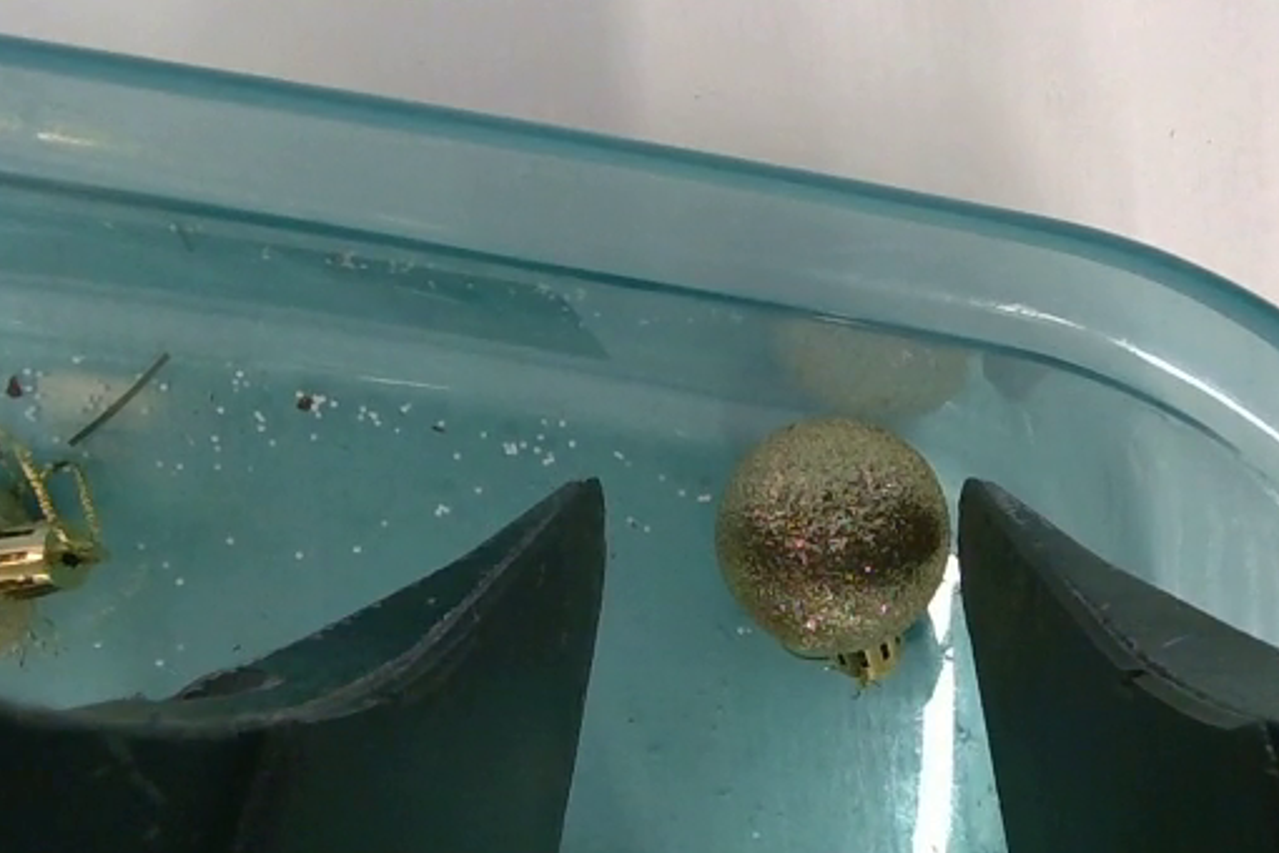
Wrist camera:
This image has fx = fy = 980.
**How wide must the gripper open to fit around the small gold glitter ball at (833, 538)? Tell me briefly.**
About 1.4 in, judging by the image.

